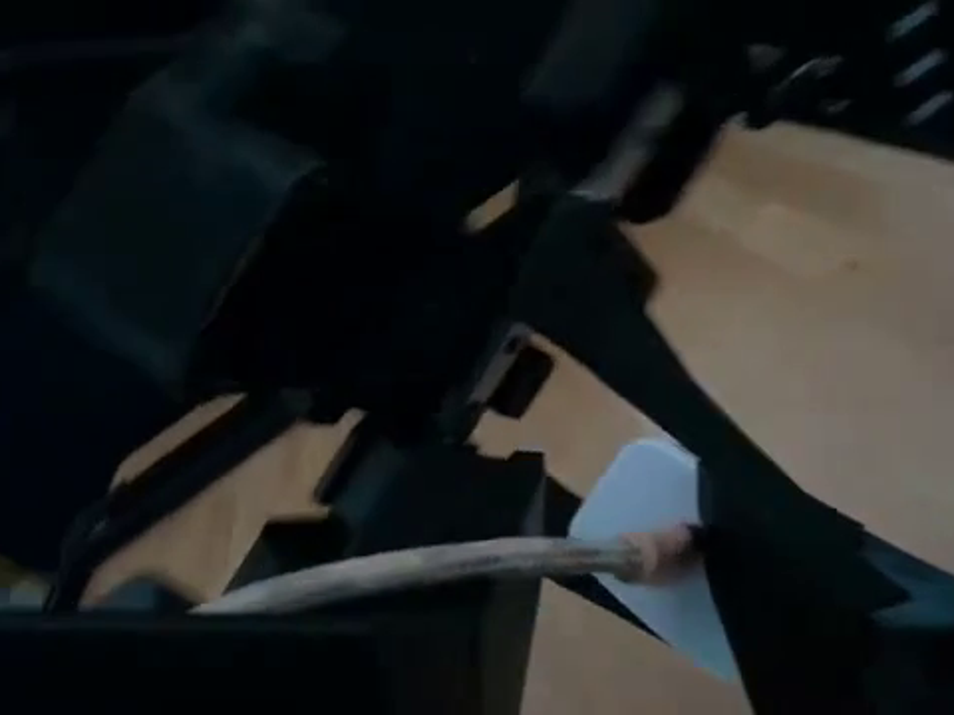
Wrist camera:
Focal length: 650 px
> How much do the fingers need to go left or right to get in line with the white charger block at pixel (x=640, y=499)?
right by 0.6 cm
> What's the end-effector-frame vertical offset between the gripper's line and the white charger block at pixel (x=640, y=499)?
down by 1.0 cm
> For this image, determine the depth of the white charger block at pixel (x=640, y=499).
[a] 12.1 cm [b] 22.9 cm
[a]
